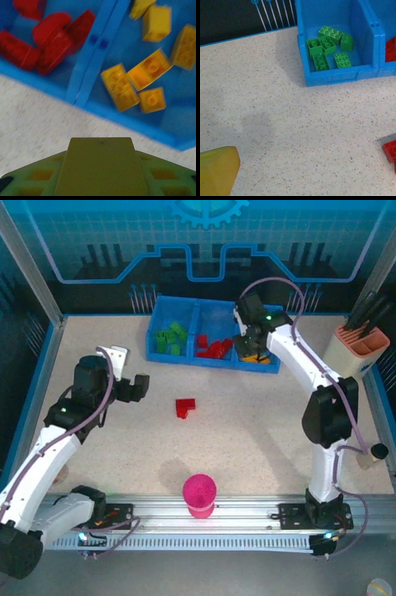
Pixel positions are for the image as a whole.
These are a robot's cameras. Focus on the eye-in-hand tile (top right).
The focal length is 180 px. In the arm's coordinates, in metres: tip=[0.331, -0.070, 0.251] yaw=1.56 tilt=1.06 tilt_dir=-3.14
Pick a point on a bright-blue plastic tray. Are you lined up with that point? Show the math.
Bright-blue plastic tray: at (335, 76)
Spot straight below the gripper: (328, 191)
Error right in the picture ≈ 0.016 m
Error up in the picture ≈ 0.206 m
Picture right, in the arm's axes = (cos(yaw), sin(yaw)) = (cos(1.56), sin(1.56)) = (0.011, 1.000)
Picture up, in the arm's axes = (-sin(yaw), cos(yaw)) = (-1.000, 0.011)
Move = error right × picture right + error up × picture up = 0.016 × (0.011, 1.000) + 0.206 × (-1.000, 0.011) = (-0.206, 0.018) m
Target = tip + move = (0.331, -0.070) + (-0.206, 0.018) = (0.125, -0.052) m
Distance to move = √((-0.206)² + 0.018²) = 0.207 m
Lined up (within 0.02 m)? 0.207 ≥ 0.02, so no
